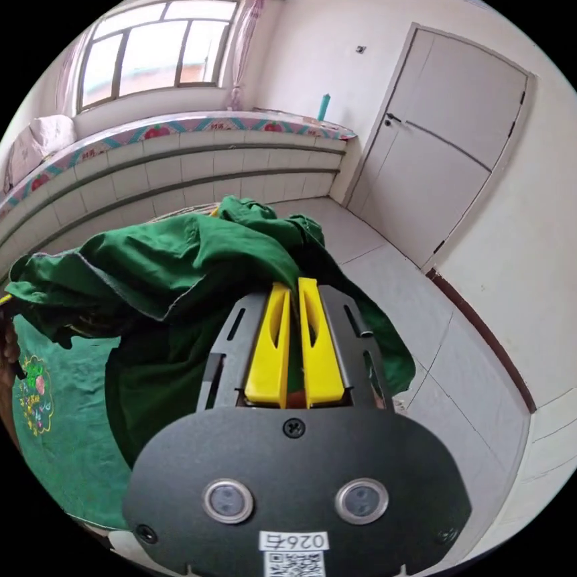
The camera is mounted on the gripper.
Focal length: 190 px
Prompt: Please tell me the depth of point (313, 425) as seen from the camera. No need to be exact.
Response: Approximately 46 mm.

Prompt: Straight-line distance, point (240, 387) to point (313, 425)? No need to be exact.
Response: Straight line: 30 mm.

Prompt: How far does the camera sit from point (255, 389)? No need to be exact.
Response: I'd estimate 63 mm.

Prompt: Say the depth of point (226, 427). No need to be exact.
Response: About 46 mm from the camera.

